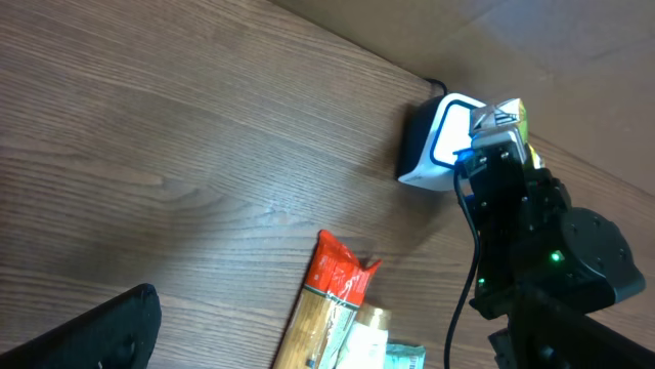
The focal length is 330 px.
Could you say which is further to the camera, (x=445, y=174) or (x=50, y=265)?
(x=445, y=174)

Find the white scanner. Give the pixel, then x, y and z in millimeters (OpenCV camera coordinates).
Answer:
(435, 146), at (137, -51, 428)

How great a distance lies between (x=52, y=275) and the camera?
0.331 metres

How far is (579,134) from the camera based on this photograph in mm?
557

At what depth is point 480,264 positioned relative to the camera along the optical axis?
32.9cm

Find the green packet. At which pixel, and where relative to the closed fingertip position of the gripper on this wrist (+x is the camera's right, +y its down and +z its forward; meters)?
[509, 116], offset (0.186, -0.105, 0.244)

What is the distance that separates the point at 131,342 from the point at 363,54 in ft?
1.524

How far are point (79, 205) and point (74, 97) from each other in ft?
0.370

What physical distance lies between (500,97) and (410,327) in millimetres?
375

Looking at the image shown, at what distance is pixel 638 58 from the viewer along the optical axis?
0.370m

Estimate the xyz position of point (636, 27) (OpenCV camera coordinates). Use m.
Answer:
(0.310, -0.159, 0.333)

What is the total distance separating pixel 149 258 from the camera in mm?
364

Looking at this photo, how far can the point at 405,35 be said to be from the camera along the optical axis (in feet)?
1.424

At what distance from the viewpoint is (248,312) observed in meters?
0.400

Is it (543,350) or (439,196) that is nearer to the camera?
(543,350)

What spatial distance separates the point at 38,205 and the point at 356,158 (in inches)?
14.20

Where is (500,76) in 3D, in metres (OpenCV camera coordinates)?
(0.242, -0.153, 0.464)

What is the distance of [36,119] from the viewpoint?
33.2cm
